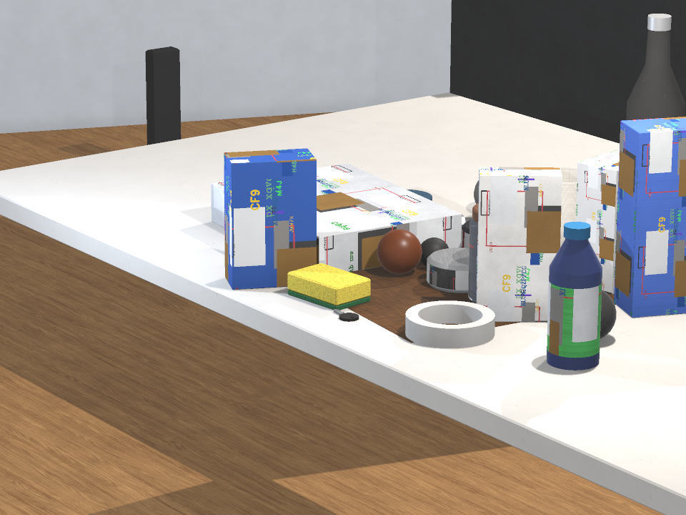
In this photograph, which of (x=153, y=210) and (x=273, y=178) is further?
(x=153, y=210)

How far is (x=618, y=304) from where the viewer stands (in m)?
3.115

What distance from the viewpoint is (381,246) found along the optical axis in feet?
10.556

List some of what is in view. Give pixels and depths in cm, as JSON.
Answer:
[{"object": "ball", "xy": [399, 251], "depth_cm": 320.5}, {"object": "bottle", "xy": [574, 302], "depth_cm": 287.3}]

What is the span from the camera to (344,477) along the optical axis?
4.244 m

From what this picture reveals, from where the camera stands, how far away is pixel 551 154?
3.808 metres

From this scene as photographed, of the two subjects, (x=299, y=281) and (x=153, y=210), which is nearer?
(x=299, y=281)

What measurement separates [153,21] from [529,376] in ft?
12.188

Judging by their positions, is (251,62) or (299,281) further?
(251,62)

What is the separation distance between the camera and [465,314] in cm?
304.3

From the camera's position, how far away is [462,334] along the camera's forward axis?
2962 millimetres

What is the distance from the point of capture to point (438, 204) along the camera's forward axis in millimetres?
3351

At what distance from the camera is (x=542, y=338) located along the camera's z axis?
3001 mm

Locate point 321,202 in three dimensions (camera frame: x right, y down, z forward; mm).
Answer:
(-28, -71, 3358)

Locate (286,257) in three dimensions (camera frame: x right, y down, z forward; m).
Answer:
(-0.070, 0.000, 3.175)

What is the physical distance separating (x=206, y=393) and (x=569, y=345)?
1.813 m

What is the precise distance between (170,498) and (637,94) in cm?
122.5

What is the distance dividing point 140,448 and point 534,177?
153.4cm
